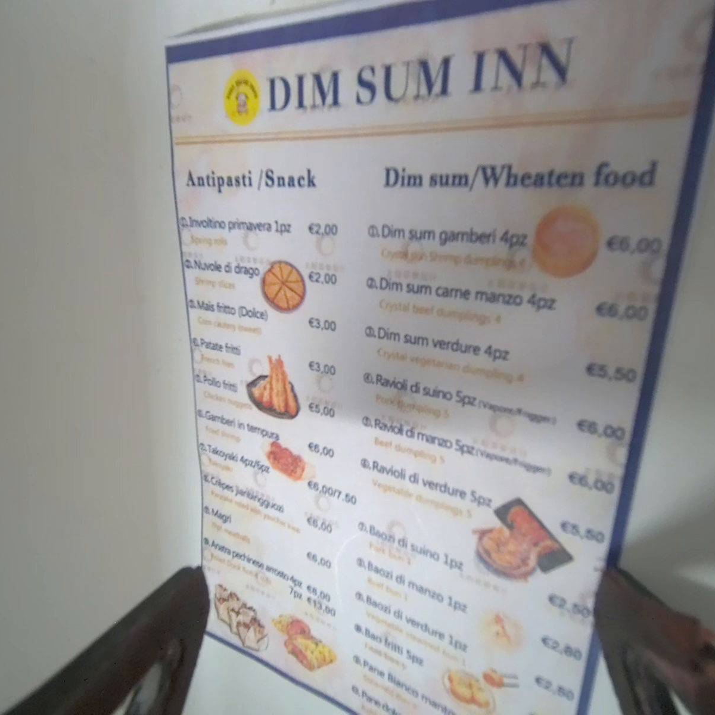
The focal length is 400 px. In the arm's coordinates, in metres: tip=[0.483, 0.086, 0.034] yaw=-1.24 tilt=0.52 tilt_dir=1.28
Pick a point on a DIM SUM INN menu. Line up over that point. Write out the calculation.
DIM SUM INN menu: pixel (437, 167)
Spot straight below the gripper: (434, 547)
Gap right in the picture: about 0.001 m
Gap up in the picture: about 0.091 m
Picture right, in the arm's axes = (cos(yaw), sin(yaw)) = (cos(-1.24), sin(-1.24)) = (0.325, -0.946)
Picture up, in the arm's axes = (-sin(yaw), cos(yaw)) = (0.946, 0.325)
Move = gap right * picture right + gap up * picture up = 0.001 * (0.325, -0.946) + 0.091 * (0.946, 0.325) = (0.086, 0.029) m
Goal = tip + move = (0.483, 0.086) + (0.086, 0.029) = (0.569, 0.115) m
Distance to move = sqrt(0.086^2 + 0.029^2) = 0.091 m
Already lined up (within 0.02 m)? 0.091 >= 0.02, so no
